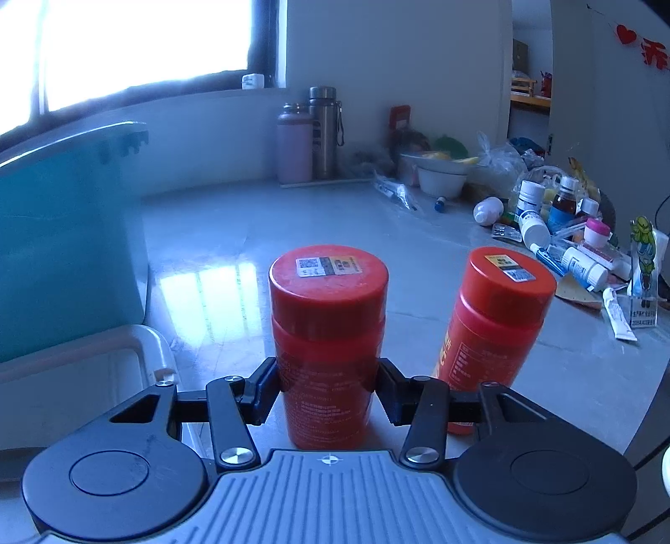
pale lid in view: YES
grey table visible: YES
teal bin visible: YES
